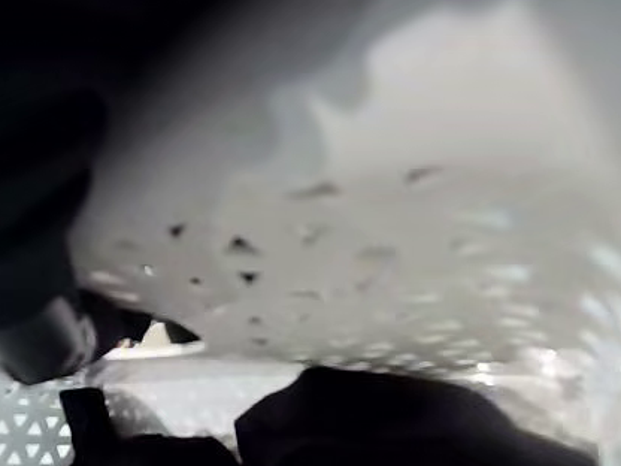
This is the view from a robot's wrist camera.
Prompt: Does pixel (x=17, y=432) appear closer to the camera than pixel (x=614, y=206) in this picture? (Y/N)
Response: N

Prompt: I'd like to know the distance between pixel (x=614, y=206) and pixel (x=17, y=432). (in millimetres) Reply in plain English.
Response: Best guess: 254 mm.

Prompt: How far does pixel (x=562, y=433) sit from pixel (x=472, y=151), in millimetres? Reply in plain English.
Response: My estimate is 133 mm.

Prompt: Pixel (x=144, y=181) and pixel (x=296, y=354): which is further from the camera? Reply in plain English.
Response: Pixel (x=296, y=354).

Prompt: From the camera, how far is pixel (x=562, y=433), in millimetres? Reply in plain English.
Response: About 156 mm.

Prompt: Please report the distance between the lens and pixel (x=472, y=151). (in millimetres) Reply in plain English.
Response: Estimated at 65 mm.

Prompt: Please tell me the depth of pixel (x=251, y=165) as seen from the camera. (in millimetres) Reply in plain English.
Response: Close to 64 mm.

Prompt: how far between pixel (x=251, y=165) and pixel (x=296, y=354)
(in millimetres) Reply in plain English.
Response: 91 mm

